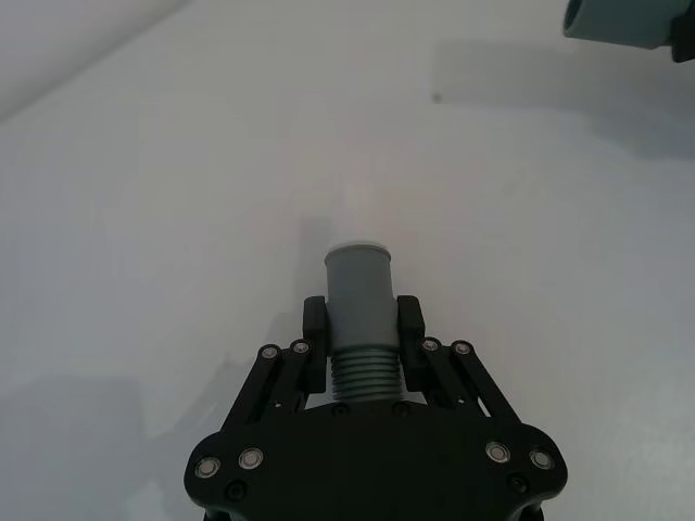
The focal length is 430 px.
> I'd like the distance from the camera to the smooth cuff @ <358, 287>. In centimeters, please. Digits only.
14.9
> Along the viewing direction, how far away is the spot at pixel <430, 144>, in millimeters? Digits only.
209
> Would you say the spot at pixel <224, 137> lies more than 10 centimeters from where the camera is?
yes
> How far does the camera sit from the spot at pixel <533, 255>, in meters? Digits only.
0.185
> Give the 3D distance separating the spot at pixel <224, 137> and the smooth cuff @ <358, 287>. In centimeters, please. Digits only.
11.9
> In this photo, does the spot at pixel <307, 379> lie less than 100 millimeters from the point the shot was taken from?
no
